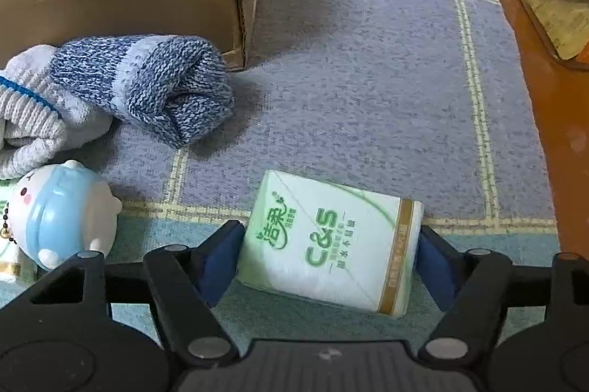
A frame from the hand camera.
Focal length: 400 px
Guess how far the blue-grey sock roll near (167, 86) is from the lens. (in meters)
0.136
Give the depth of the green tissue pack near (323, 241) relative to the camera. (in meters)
0.119
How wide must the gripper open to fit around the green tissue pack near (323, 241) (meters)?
0.037
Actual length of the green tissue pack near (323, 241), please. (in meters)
0.052
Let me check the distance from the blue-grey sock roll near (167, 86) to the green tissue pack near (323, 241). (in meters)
0.077
